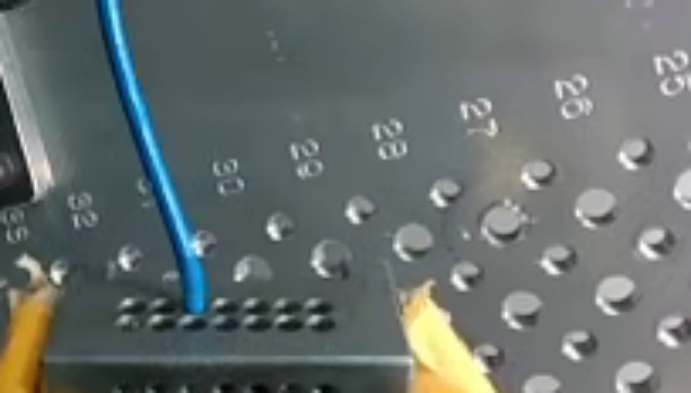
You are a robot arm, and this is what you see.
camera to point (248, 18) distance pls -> 23.6 cm.
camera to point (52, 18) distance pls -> 24.3 cm.
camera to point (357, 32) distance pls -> 23.3 cm.
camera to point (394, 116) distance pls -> 23.6 cm.
